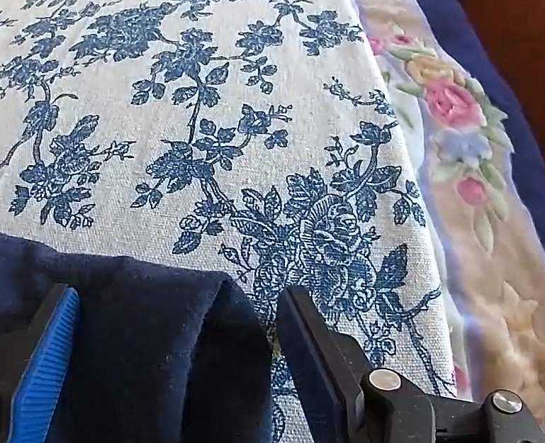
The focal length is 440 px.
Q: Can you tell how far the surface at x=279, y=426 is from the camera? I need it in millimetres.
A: It's 113 mm away.
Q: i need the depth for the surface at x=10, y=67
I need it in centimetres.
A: It's about 21.0 cm away.
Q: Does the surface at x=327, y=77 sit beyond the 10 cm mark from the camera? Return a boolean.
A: true
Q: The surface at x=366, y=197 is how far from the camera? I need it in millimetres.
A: Looks like 169 mm.
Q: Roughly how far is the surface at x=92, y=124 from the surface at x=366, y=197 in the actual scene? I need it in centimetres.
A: I'd say 12.0 cm.
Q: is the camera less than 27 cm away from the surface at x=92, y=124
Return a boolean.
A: true
